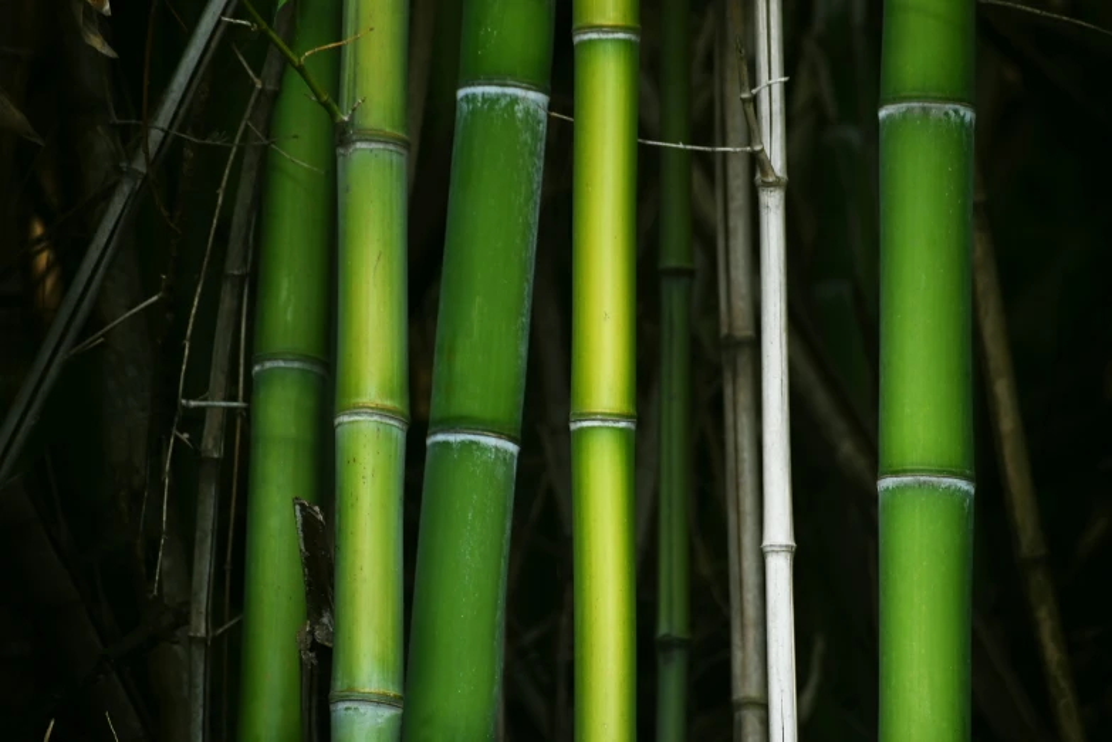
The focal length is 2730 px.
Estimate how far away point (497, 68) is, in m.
2.127
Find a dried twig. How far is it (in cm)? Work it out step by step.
Pixel: (112, 324)
Edges: (70, 354), (161, 293)
Size in the image = sqrt((161 - 70)**2 + (354 - 293)**2) = 110 px
Actual size ~ 9.0 cm
Depth = focal length * actual size / size in the image = 2730 * 9.0 / 110 = 223.4 cm
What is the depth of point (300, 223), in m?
2.248
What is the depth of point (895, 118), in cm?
213.5
